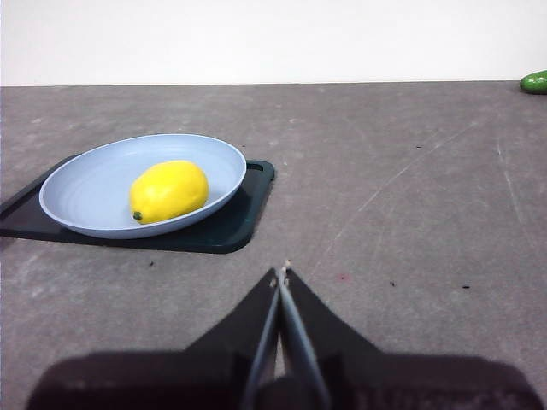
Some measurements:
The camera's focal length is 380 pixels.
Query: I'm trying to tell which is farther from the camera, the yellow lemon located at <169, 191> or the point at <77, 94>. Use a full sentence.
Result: Of the yellow lemon located at <169, 191> and the point at <77, 94>, the one farther from the camera is the point at <77, 94>.
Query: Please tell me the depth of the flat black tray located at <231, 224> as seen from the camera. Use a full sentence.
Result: The flat black tray located at <231, 224> has a depth from the camera of 356 mm.
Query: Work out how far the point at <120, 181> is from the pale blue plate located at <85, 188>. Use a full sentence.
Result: The straight-line distance between the point at <120, 181> and the pale blue plate located at <85, 188> is 34 mm.
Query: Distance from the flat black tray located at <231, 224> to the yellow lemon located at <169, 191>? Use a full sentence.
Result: In the real scene, the yellow lemon located at <169, 191> and the flat black tray located at <231, 224> are separated by 64 mm, point to point.
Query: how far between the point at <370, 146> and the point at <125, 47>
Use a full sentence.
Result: As the crow flies, the point at <370, 146> to the point at <125, 47> is 534 mm.
